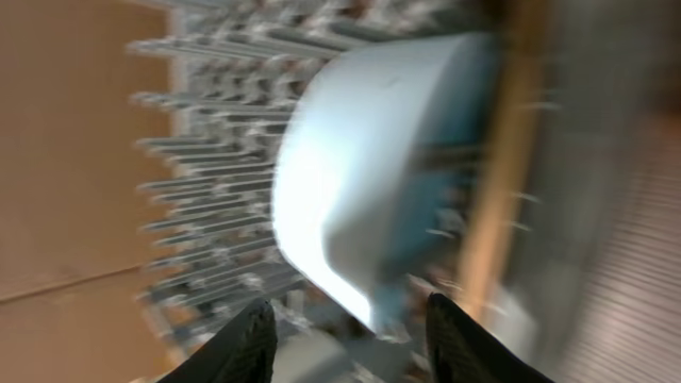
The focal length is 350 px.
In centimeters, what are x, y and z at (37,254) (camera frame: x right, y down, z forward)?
(-40.0, 8.2, 44.7)

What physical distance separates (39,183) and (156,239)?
166 mm

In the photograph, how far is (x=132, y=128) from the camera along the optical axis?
1.598ft

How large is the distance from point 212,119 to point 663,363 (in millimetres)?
439

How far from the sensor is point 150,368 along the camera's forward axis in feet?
1.90

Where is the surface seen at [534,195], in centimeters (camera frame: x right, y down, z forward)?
(10.2, 0.2, 18.4)

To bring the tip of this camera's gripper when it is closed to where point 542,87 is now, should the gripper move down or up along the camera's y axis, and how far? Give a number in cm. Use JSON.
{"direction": "up", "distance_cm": 8.5}

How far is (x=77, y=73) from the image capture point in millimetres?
436

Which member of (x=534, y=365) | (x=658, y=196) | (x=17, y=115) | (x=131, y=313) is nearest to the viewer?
(x=658, y=196)

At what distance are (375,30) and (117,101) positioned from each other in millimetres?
451

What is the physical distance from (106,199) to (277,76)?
1.126 ft

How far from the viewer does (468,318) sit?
77mm

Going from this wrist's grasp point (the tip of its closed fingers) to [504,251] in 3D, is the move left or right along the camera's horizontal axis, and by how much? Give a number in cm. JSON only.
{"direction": "right", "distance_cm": 9.4}

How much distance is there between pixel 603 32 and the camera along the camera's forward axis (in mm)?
153

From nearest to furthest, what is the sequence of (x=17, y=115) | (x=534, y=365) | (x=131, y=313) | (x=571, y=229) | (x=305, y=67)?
1. (x=571, y=229)
2. (x=534, y=365)
3. (x=305, y=67)
4. (x=17, y=115)
5. (x=131, y=313)

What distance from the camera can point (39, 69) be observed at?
41.3 centimetres

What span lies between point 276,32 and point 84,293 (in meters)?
0.50

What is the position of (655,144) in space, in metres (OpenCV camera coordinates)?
(0.134, -0.021, 0.147)

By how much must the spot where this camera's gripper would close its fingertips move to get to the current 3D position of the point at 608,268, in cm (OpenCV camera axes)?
(12.9, 0.3, 7.0)

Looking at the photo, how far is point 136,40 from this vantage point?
1.540ft

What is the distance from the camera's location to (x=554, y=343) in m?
0.19

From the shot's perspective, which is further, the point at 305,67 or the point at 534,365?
the point at 305,67

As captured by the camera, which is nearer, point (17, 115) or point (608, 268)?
point (608, 268)

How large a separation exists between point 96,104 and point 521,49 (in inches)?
20.00

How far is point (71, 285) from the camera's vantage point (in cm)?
47.9

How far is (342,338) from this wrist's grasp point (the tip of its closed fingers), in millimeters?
184

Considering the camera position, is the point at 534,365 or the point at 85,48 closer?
the point at 534,365
